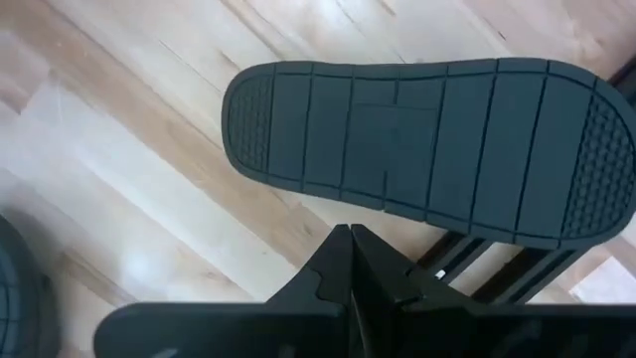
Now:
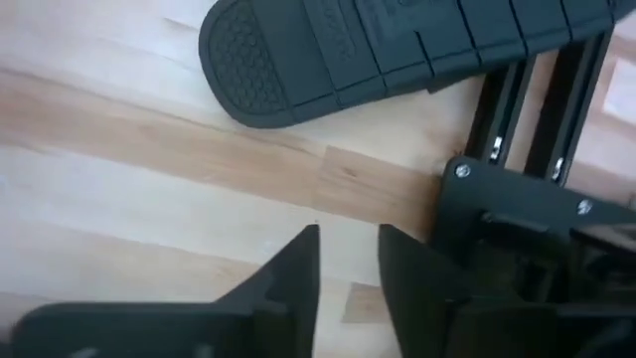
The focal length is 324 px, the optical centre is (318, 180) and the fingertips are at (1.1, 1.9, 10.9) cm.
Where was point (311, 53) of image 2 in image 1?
[299, 144]
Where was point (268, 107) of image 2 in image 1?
[252, 164]
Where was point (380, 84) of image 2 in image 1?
[336, 195]
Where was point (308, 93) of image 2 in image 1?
[283, 171]
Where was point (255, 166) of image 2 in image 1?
[235, 190]
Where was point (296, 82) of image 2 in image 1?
[279, 159]
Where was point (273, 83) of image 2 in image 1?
[263, 149]
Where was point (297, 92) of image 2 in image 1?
[276, 166]
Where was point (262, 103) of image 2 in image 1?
[249, 159]
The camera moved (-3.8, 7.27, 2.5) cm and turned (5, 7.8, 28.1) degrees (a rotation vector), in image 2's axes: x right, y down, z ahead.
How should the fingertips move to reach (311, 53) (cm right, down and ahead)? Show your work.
Same point in image 1: (299, 144)
Lens distortion: small
With the camera's turn undone = (299, 144) rotated by (-5, -7.8, -28.1) degrees = (248, 195)
Parallax in y = 195 − 53 = 142 px
Pixels from centre = 195 − 180 = 15 px
Depth = (focal length × move down − pixels from centre × move ahead) ÷ parallax = (324 × 7.27 − 15 × 2.5) ÷ 142 = (2355.48 − 37.5) ÷ 142 = 2317.98 ÷ 142 = 16.3 cm
Right of the camera = (x − centre x) × depth ÷ focal length = (311 − 318) × 16.3 ÷ 324 = -0.4 cm
Down from the camera = (y − centre y) × depth ÷ focal length = (53 − 180) × 16.3 ÷ 324 = -6.4 cm
From the fingertips = (right, down, depth) − fingertips = (-0.4, -6.4, 16.3) − (1.1, 1.9, 10.9) = (-1.5, -8.3, 5.4) cm
Between the fingers? no
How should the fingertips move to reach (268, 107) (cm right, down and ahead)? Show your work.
Same point in image 1: (252, 164)
Lens distortion: small
With the camera's turn undone = (252, 164) rotated by (-5, -7.8, -28.1) degrees = (213, 236)
Parallax in y = 236 − 107 = 129 px
Pixels from centre = 236 − 180 = 56 px
Depth = (focal length × move down − pixels from centre × move ahead) ÷ parallax = (324 × 7.27 − 56 × 2.5) ÷ 129 = (2355.48 − 140) ÷ 129 = 2215.48 ÷ 129 = 17.2 cm
Right of the camera = (x − centre x) × depth ÷ focal length = (268 − 318) × 17.2 ÷ 324 = -2.7 cm
Down from the camera = (y − centre y) × depth ÷ focal length = (107 − 180) × 17.2 ÷ 324 = -3.9 cm
From the fingertips = (right, down, depth) − fingertips = (-2.7, -3.9, 17.2) − (1.1, 1.9, 10.9) = (-3.8, -5.8, 6.3) cm
Between the fingers? no
